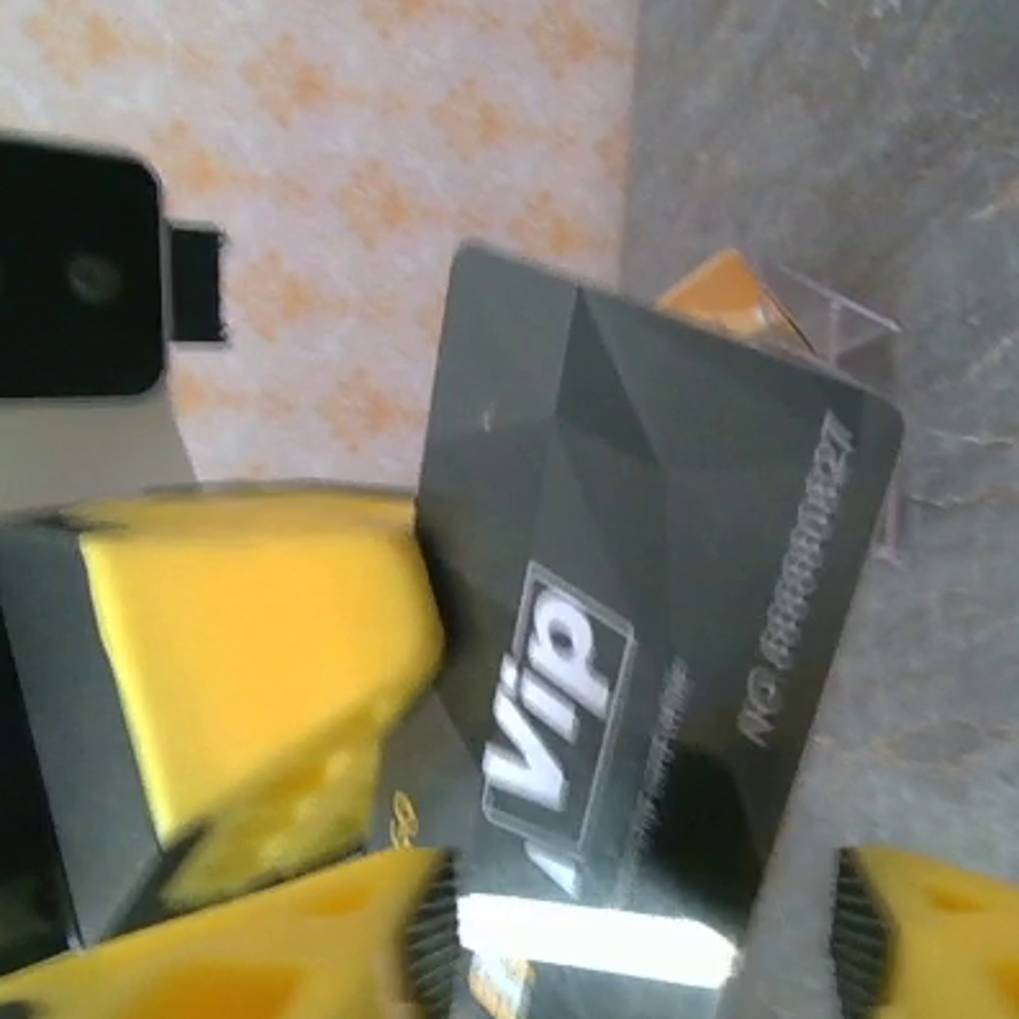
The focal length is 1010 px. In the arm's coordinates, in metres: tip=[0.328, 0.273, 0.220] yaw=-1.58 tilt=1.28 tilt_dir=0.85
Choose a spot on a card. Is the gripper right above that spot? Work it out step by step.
Card: at (648, 550)
Spot straight below the gripper: (648, 892)
Gap right in the picture ≈ 0.011 m
Gap up in the picture ≈ 0.030 m
Picture right, in the arm's axes = (cos(yaw), sin(yaw)) = (cos(-1.58), sin(-1.58)) = (-0.009, -1.000)
Picture up, in the arm's axes = (-sin(yaw), cos(yaw)) = (1.000, -0.009)
Move = gap right × picture right + gap up × picture up = 0.011 × (-0.009, -1.000) + 0.030 × (1.000, -0.009) = (0.030, -0.011) m
New position = tip + move = (0.328, 0.273) + (0.030, -0.011) = (0.358, 0.262) m
Distance to move = √(0.030² + (-0.011)²) = 0.032 m
Lined up (within 0.02 m)? 0.032 ≥ 0.02, so no
